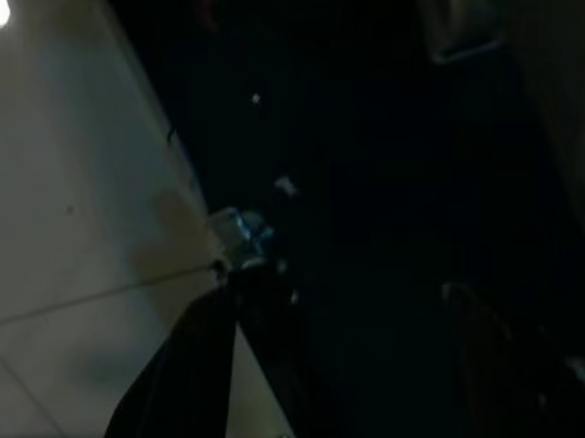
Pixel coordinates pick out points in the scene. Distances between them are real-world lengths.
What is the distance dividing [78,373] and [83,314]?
0.437ft

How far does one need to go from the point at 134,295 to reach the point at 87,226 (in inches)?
5.63

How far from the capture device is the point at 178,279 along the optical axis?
0.88 metres

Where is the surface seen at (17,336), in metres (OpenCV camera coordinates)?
(-0.481, 0.206, 0.906)

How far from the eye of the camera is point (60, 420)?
99.4 centimetres

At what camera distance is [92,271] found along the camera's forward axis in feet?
2.83

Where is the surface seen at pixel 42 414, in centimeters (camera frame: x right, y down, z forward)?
(-47.5, 37.2, 98.4)

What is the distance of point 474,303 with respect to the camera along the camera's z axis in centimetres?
9.7

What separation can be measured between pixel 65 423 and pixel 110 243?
41.3cm

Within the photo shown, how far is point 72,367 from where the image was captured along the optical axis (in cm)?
94.0

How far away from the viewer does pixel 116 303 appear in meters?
0.89

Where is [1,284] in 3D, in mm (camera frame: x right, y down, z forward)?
(-484, 109, 864)

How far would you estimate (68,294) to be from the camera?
877mm

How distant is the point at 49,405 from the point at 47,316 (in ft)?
0.68

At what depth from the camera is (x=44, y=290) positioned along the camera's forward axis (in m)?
0.87

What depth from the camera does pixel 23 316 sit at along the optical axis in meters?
0.89
